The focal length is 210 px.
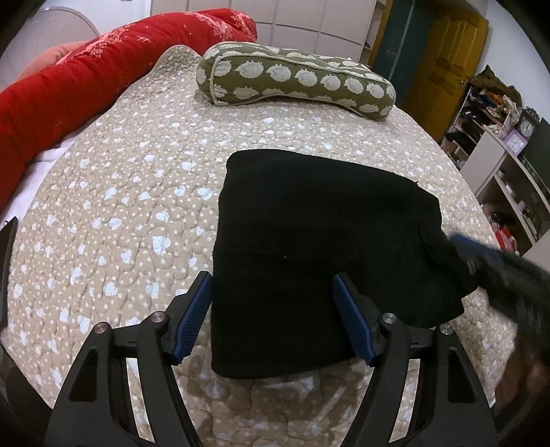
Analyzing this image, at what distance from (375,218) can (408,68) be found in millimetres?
3495

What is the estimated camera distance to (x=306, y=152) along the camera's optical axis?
0.830 feet

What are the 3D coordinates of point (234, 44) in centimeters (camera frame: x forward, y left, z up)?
(29.6, 7.4, 34.9)

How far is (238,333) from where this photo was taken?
10.1 cm

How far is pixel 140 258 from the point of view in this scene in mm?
140

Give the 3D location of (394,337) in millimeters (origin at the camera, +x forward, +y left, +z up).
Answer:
(60, -45, -41)

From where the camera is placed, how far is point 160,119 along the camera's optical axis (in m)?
0.278

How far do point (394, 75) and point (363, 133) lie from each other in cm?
313.0

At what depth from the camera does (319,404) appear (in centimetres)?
9.6

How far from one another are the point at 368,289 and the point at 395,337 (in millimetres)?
66

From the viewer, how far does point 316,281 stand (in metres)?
0.118

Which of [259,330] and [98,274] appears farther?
[98,274]

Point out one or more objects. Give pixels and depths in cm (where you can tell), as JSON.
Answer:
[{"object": "yellow door", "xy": [443, 65]}, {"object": "black pants", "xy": [320, 247], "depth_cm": 12.5}, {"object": "beige quilted bed", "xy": [131, 192], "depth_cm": 17.7}, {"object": "long red bolster", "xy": [68, 93]}]

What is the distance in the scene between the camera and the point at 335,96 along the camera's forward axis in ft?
1.117

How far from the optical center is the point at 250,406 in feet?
0.301

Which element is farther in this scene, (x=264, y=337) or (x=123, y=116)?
(x=123, y=116)

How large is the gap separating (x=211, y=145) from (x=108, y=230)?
0.153 metres

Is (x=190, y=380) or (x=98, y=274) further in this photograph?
(x=98, y=274)
